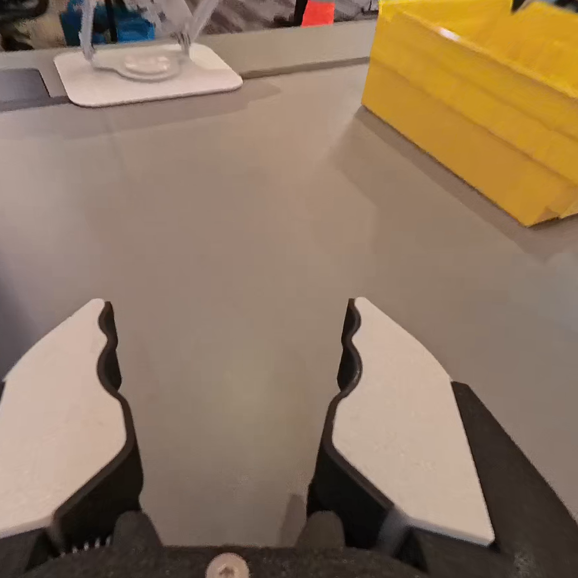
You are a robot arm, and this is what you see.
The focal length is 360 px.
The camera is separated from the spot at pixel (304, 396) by 8.8 inches.
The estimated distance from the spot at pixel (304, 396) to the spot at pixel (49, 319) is 7.0 inches.
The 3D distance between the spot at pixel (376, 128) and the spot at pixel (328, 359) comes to 13.7 inches.
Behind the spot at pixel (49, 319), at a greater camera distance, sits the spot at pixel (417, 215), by 6.0 inches.
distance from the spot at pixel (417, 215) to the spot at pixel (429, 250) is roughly 1.9 inches
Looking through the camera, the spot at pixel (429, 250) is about 13.5 inches away.
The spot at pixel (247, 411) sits 8.2 inches from the camera.
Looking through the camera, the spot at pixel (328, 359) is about 9.7 inches away.
